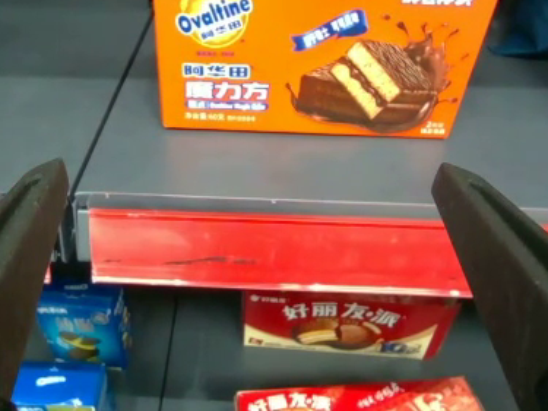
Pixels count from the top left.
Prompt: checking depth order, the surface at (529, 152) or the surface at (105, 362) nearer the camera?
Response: The surface at (529, 152) is nearer the lens.

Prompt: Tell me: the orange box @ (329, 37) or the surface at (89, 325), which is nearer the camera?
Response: The orange box @ (329, 37) is closer.

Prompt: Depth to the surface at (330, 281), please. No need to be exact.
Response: The surface at (330, 281) sits about 27 cm away.

